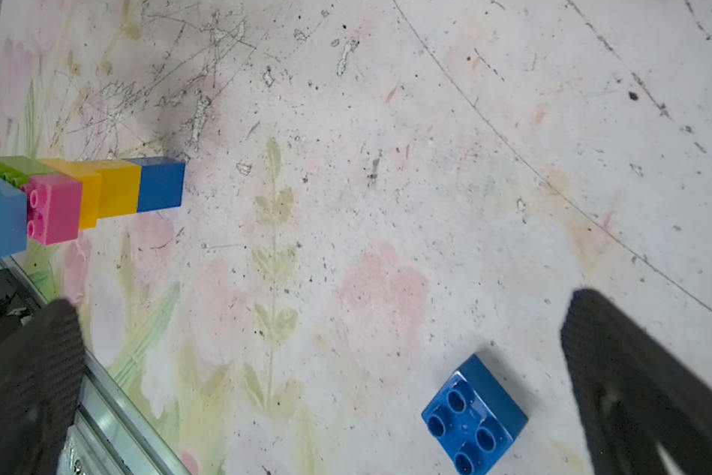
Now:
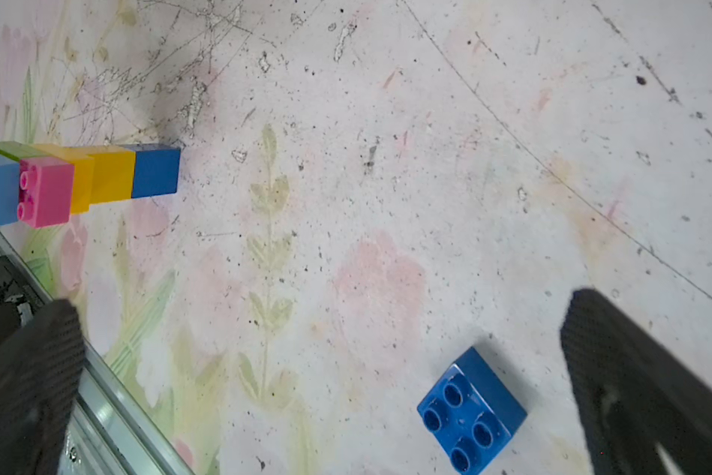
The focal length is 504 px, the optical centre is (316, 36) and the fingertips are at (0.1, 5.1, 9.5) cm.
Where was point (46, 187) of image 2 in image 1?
[56, 206]
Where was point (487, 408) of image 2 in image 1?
[489, 413]
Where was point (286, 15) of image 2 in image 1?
[290, 31]
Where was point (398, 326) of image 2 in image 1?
[401, 335]
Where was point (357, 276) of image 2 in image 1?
[361, 286]
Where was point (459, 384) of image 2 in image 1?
[462, 390]
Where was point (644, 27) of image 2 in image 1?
[635, 45]
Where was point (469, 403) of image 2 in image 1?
[472, 408]
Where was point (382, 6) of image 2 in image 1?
[384, 23]
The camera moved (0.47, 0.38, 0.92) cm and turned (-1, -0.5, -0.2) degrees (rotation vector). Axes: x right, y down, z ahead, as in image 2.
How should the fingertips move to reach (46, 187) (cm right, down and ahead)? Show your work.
Match in image 1: (56, 206)
Lens distortion: small
Corrected for the turn = (56, 206) rotated by (1, 0.5, 0.2) degrees = (62, 195)
Parallax in x = 62 - 46 = 16 px
Pixels from centre = 62 - 316 = -254 px
Depth = (focal length * move right - pixels from centre * move ahead) / parallax = (504 * 0.47 - (-254) * 0.92) / 16 = (236.88 - (-233.68)) / 16 = 470.56 / 16 = 29.4 cm
Right of the camera: about -15.8 cm
Down from the camera: about 8.3 cm
Offset = (right, down, depth) - fingertips = (-15.8, 8.3, 29.4) - (0.1, 5.1, 9.5) = (-15.9, 3.2, 19.9) cm
Is that point where the fingertips would close? no
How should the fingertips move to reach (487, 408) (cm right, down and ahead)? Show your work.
Match in image 1: (489, 413)
Lens distortion: small
Corrected for the turn = (489, 413) rotated by (1, 0.5, 0.2) degrees = (490, 401)
Parallax in y = 401 - 408 = -7 px, too small to triangulate
Estimated depth: about 21.0 cm
Right of the camera: about 7.1 cm
Down from the camera: about 14.5 cm
Offset = (right, down, depth) - fingertips = (7.1, 14.5, 21.0) - (0.1, 5.1, 9.5) = (7.0, 9.4, 11.5) cm
Is that point where the fingertips would close? no
